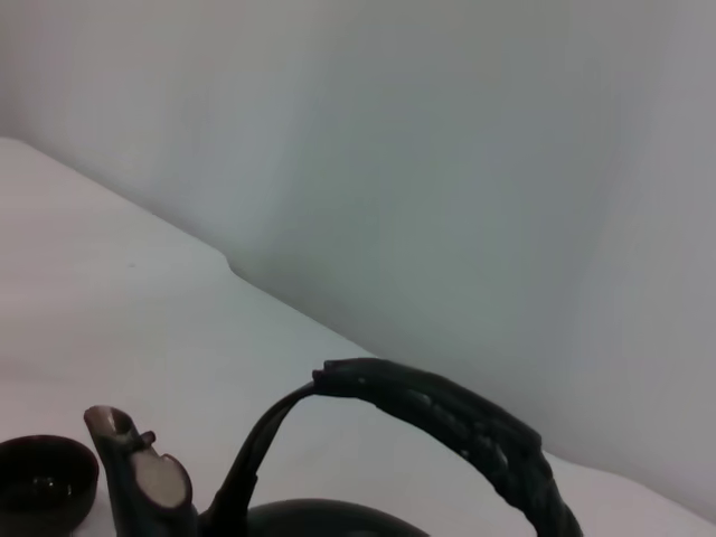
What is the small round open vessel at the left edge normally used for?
It is normally used for holding a drink such as tea, or a small amount of food.
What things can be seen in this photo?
A dark teapot with an arched handle, a small dark cup or bowl, a white surface and a pale wall.
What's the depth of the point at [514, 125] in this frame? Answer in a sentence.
Measured from the camera, the point at [514, 125] is 46.7 cm away.
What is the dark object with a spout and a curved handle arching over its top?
It looks like a dark teapot or kettle.
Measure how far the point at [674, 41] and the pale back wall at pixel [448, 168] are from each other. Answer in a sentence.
From the point at [674, 41] to the pale back wall at pixel [448, 168] it is 16.8 cm.
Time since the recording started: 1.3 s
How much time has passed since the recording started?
1.3 s
